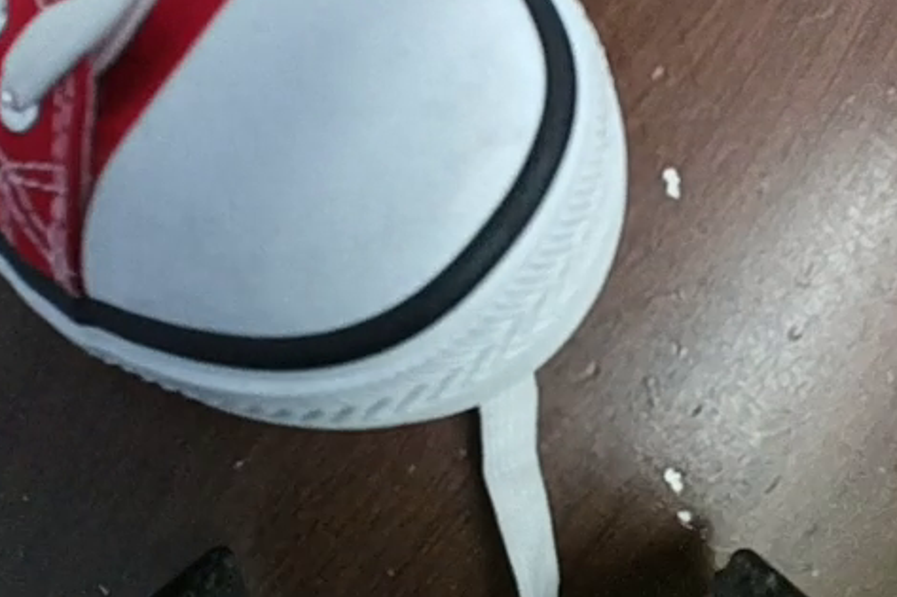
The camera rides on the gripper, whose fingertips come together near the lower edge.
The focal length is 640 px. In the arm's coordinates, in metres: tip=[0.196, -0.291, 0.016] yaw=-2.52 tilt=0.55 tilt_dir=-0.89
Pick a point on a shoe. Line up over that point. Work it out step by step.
Shoe: pixel (253, 91)
Going straight down, the gripper lands at: (482, 575)
Gap right in the image ≈ -0.022 m
Gap up in the image ≈ 0.067 m
Image right, in the arm's axes = (cos(yaw), sin(yaw)) = (cos(-2.52), sin(-2.52)) = (-0.813, -0.582)
Image up, in the arm's axes = (-sin(yaw), cos(yaw)) = (0.582, -0.813)
Move = gap right * image right + gap up * image up = -0.022 * (-0.813, -0.582) + 0.067 * (0.582, -0.813) = (0.057, -0.042) m
Target = tip + move = (0.196, -0.291) + (0.057, -0.042) = (0.253, -0.333) m
Distance to move = sqrt(0.057^2 + (-0.042)^2) = 0.071 m
Lined up before the move (within 0.02 m)? 0.071 >= 0.02, so no
